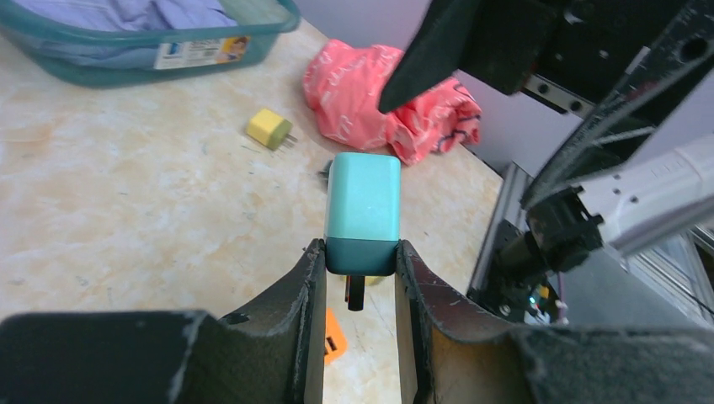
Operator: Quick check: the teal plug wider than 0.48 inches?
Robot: Yes.
